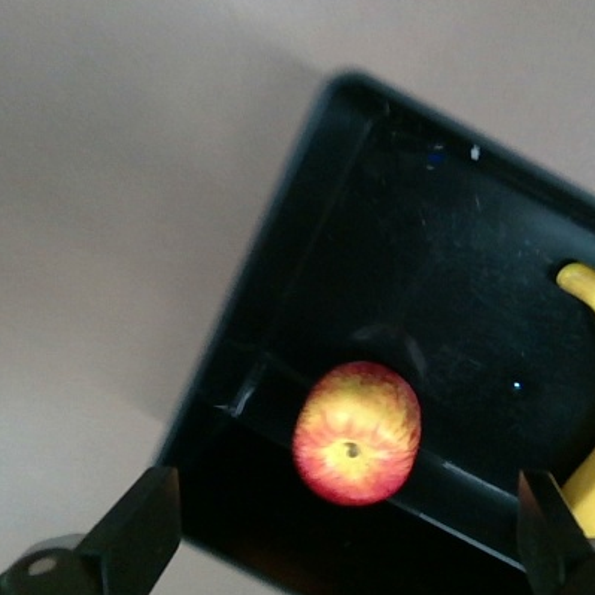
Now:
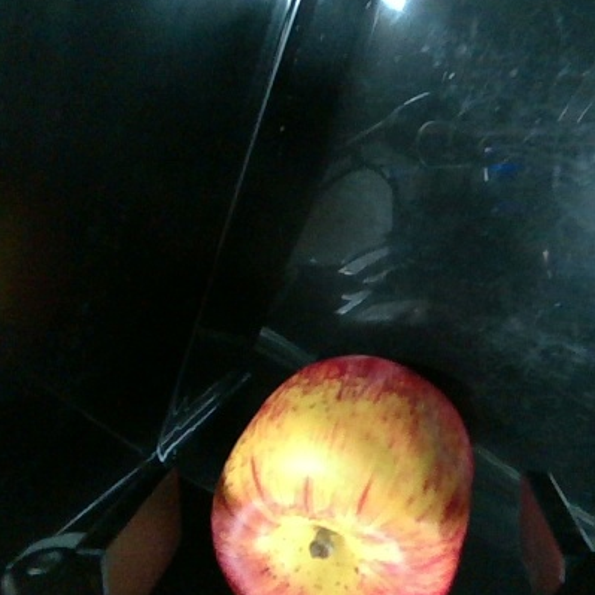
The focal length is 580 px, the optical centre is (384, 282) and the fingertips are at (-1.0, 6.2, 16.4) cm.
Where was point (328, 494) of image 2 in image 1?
[359, 427]
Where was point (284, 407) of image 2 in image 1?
[335, 387]
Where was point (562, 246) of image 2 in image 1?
[472, 311]
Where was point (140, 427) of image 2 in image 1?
[229, 396]
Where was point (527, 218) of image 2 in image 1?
[455, 296]
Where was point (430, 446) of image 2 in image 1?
[404, 407]
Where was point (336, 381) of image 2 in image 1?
[357, 375]
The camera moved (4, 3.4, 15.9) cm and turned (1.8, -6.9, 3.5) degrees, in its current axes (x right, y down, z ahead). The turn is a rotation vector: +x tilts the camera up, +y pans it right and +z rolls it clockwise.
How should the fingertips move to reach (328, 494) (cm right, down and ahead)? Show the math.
Same point in image 1: (359, 427)
Lens distortion: small
Corrected for the turn = (359, 427) rotated by (-1.8, 6.9, -3.5) degrees = (439, 446)
Parallax in x = 439 - 328 = 111 px
Pixels from centre = 439 - 384 = 55 px
Depth = (focal length × move right - pixels from centre × move ahead) / parallax = (580 × 4 - 55 × 15.9) / 111 = (2320 - 874.5) / 111 = 1445.5 / 111 = 13.0 cm
Right of the camera = (x - centre x) × depth / focal length = (328 - 384) × 13.0 / 580 = -1.3 cm
Down from the camera = (y - centre y) × depth / focal length = (494 - 282) × 13.0 / 580 = 4.8 cm
Offset = (right, down, depth) - fingertips = (-1.3, 4.8, 13.0) - (-1.0, 6.2, 16.4) = (-0.3, -1.4, -3.4) cm
Between the fingers? maybe
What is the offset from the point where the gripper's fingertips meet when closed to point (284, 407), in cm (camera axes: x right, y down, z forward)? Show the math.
Same point in image 1: (335, 387)
Lens distortion: small
Corrected for the turn = (335, 387) rotated by (-1.8, 6.9, -3.5) degrees = (412, 406)
Parallax in x = 412 - 284 = 128 px
Pixels from centre = 412 - 384 = 28 px
Depth = (focal length × move right - pixels from centre × move ahead) / parallax = (580 × 4 - 28 × 15.9) / 128 = (2320 - 445.2) / 128 = 1874.8 / 128 = 14.6 cm
Right of the camera = (x - centre x) × depth / focal length = (284 - 384) × 14.6 / 580 = -2.5 cm
Down from the camera = (y - centre y) × depth / focal length = (407 - 282) × 14.6 / 580 = 3.1 cm
Offset = (right, down, depth) - fingertips = (-2.5, 3.1, 14.6) - (-1.0, 6.2, 16.4) = (-1.5, -3.1, -1.8) cm
Between the fingers? no
